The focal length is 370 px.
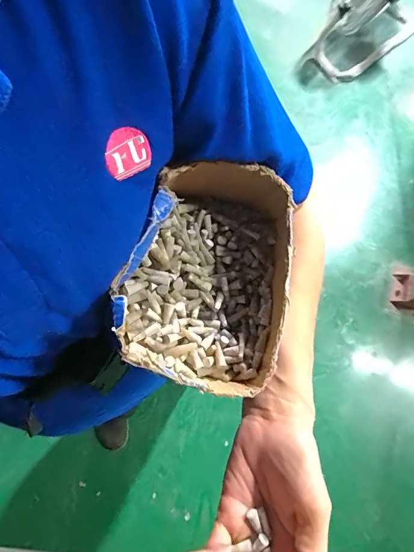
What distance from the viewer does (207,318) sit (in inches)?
11.88

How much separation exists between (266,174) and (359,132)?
160.6cm

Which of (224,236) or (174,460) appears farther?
(174,460)

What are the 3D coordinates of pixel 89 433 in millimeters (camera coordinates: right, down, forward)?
(-407, 548, 1275)

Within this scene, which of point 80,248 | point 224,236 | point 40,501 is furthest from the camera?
point 40,501

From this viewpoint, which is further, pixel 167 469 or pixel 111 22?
pixel 167 469

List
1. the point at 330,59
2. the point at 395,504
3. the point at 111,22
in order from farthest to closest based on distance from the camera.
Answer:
the point at 330,59 > the point at 395,504 > the point at 111,22

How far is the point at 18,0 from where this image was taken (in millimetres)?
159

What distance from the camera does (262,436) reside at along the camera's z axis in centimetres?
26.8

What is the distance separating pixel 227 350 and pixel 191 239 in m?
0.10

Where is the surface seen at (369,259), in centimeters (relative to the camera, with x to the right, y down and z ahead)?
(63.3, -6.4, 142.4)

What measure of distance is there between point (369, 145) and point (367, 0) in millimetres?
637

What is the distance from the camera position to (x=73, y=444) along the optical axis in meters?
1.25

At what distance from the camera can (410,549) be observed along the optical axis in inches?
47.87

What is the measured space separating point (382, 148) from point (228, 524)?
168.1cm

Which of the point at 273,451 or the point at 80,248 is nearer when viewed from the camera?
the point at 80,248

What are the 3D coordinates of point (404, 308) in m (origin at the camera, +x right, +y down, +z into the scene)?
(0.714, 0.116, 1.324)

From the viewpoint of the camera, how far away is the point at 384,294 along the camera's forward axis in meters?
1.36

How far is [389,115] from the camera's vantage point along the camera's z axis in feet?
5.19

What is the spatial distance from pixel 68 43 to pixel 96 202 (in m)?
0.08

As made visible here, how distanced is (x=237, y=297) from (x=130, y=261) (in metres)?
0.10

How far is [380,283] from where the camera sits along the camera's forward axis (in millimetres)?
1383

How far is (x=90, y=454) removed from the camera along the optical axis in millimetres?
1238
